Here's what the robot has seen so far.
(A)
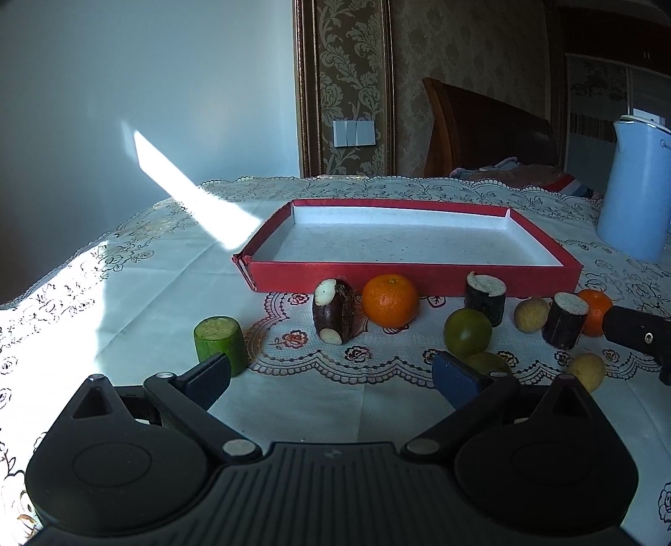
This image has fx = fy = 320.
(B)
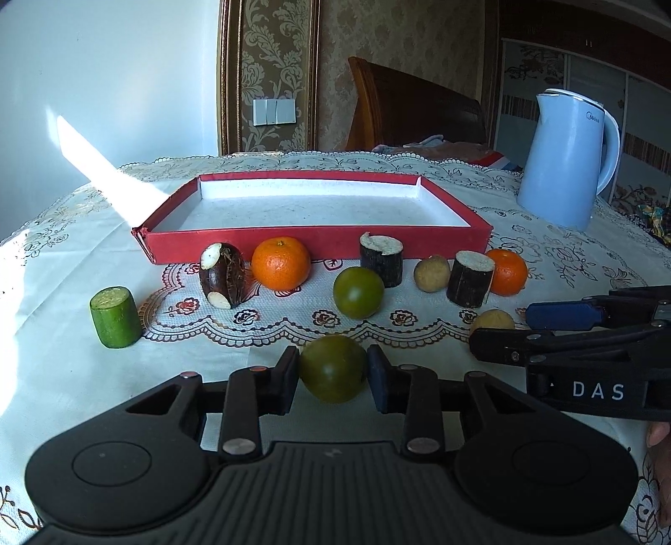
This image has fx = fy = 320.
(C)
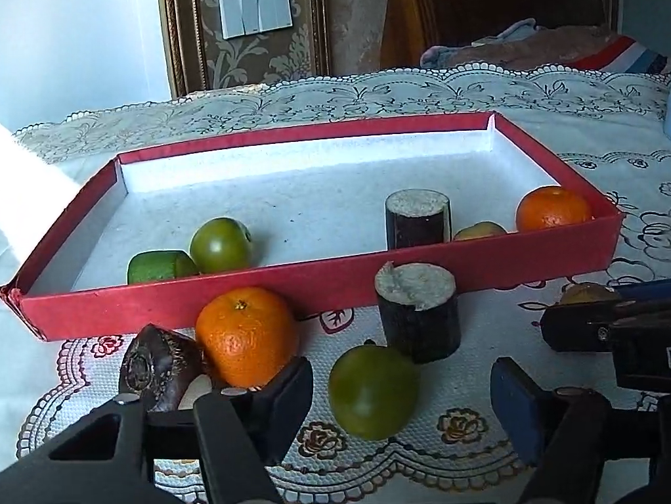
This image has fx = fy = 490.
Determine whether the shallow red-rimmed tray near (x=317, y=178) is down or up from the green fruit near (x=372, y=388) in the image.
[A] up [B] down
[A] up
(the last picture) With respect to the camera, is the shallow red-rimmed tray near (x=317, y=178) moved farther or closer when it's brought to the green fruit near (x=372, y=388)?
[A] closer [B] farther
[A] closer
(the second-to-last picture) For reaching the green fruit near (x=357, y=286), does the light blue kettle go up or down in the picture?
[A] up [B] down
[B] down
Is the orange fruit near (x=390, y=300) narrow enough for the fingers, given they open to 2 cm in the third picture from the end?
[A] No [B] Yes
[A] No
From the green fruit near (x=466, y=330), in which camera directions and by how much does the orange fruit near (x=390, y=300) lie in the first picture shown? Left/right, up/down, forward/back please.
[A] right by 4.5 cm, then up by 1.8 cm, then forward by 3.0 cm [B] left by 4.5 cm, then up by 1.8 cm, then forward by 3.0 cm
[B] left by 4.5 cm, then up by 1.8 cm, then forward by 3.0 cm
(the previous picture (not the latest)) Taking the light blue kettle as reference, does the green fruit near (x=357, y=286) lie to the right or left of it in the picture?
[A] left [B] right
[A] left
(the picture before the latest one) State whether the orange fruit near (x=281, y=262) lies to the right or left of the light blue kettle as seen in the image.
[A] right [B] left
[B] left
